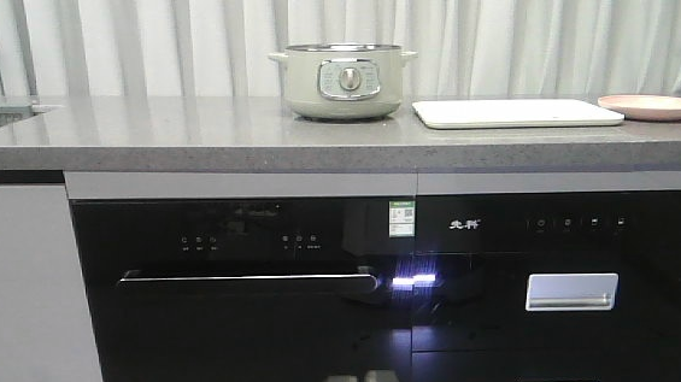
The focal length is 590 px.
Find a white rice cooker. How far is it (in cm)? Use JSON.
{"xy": [334, 81], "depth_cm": 109.9}
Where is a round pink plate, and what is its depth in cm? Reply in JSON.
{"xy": [676, 107], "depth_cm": 113.8}
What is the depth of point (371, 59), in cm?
109.0
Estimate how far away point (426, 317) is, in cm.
107.7
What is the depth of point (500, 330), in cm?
109.6
